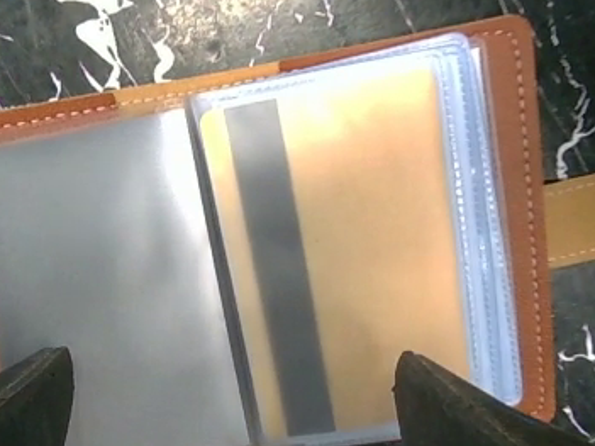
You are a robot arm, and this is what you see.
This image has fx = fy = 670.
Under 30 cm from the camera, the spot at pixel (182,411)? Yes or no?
Yes
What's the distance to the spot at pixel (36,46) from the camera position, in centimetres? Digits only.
16.6
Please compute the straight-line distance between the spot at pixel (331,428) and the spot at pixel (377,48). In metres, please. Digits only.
0.094
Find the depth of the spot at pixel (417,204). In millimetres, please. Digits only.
156
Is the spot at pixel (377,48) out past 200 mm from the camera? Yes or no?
No
